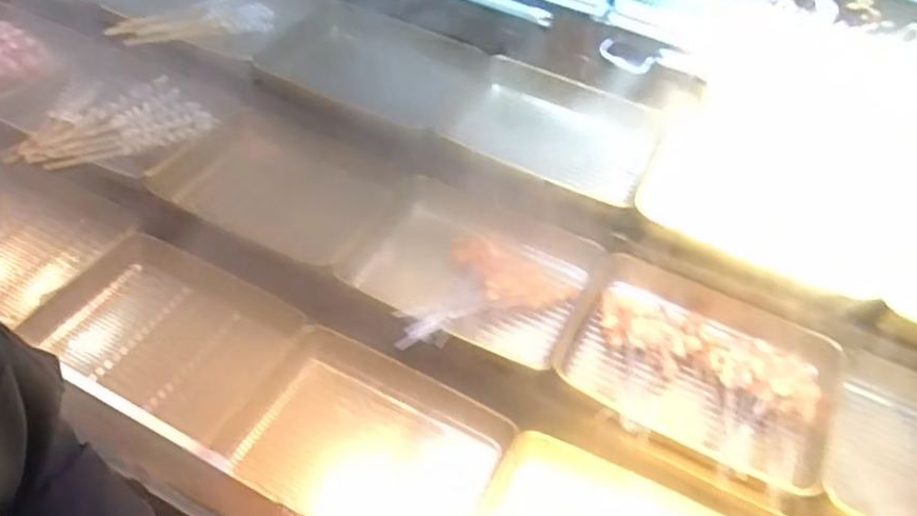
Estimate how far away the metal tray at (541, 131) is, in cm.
131.2
